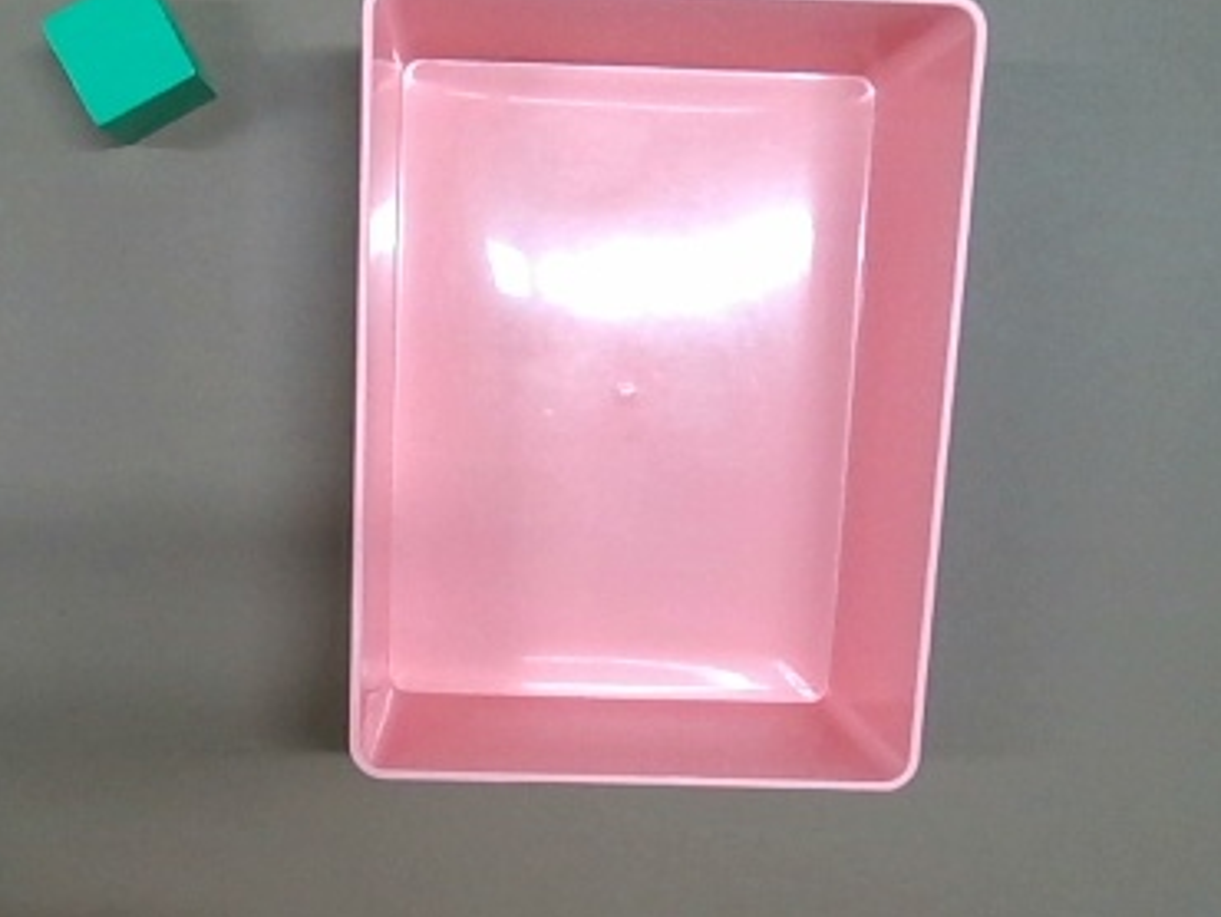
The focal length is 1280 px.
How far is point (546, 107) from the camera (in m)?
0.58
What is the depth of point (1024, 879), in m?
0.66
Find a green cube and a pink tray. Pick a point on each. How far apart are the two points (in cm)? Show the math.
Green cube: at (120, 47), depth ≈ 53.2 cm
Pink tray: at (661, 239), depth ≈ 59.5 cm
Gap across the image ≈ 24.4 cm
Depth gap = 59.5 - 53.2 = 6.3 cm
Distance = √(gap across the image² + depth gap²) = √(24.4² + 6.3²) = 25.2 cm
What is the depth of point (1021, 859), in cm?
65.5
